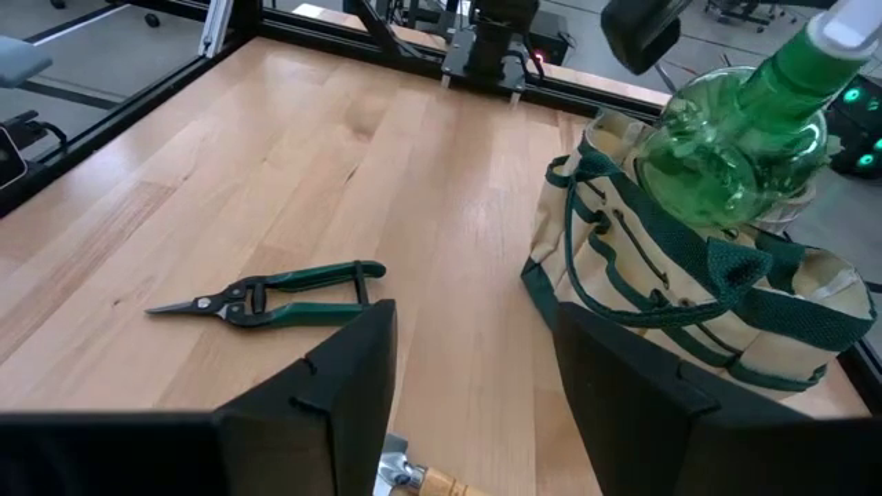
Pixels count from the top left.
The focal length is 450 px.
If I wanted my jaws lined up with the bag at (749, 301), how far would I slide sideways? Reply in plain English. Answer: Just about 15.3 cm right.
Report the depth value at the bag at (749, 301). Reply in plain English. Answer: Maybe 23.4 cm.
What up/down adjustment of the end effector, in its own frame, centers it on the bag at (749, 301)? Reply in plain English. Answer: The gripper should go 5.3 cm down.
